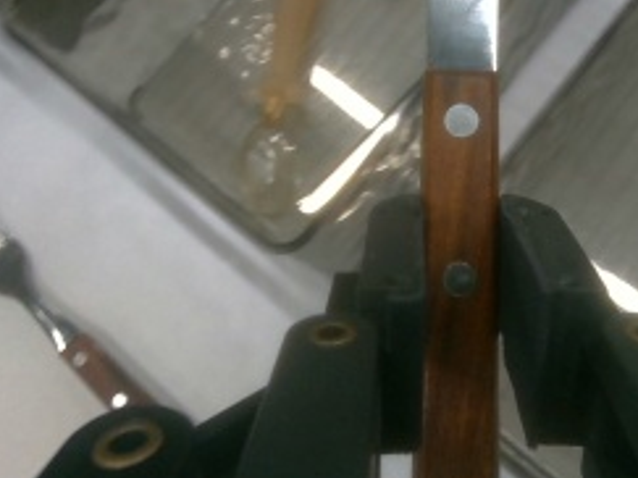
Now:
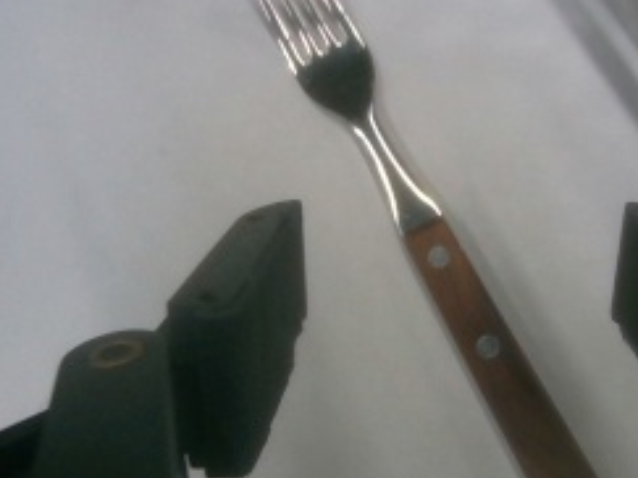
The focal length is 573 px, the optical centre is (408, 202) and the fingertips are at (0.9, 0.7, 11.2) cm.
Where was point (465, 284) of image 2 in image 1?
[100, 367]
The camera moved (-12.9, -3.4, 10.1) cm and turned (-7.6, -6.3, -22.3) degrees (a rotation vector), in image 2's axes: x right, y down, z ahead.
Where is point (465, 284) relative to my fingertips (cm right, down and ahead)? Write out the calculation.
In image 1: (100, 367)
Lens distortion: small
Without the rotation = (100, 367) rotated by (7.6, 6.3, 22.3) degrees = (157, 175)
Parallax in x = 157 - 465 = -308 px
Pixels from centre = 157 - 408 = -251 px
Depth = (focal length * move right - pixels from centre * move ahead) / parallax = (573 * (-12.9) - (-251) * 10.1) / (-308) = (-7391.7 - (-2535.1)) / (-308) = -4856.6 / (-308) = 15.8 cm
Right of the camera = (x - centre x) * depth / focal length = (465 - 408) * 15.8 / 573 = 1.6 cm
Down from the camera = (y - centre y) * depth / focal length = (284 - 202) * 15.8 / 573 = 2.3 cm
From the fingertips = (right, down, depth) - fingertips = (1.6, 2.3, 15.8) - (0.9, 0.7, 11.2) = (0.7, 1.6, 4.6) cm
Between the fingers? no
